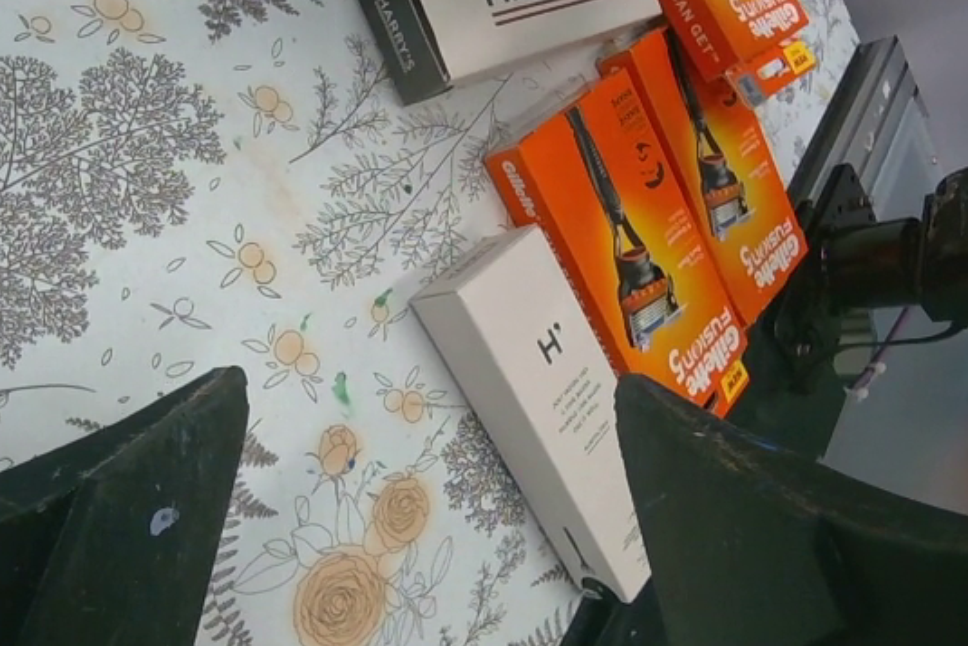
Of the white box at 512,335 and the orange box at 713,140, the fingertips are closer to the white box.
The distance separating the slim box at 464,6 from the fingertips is eight inches.
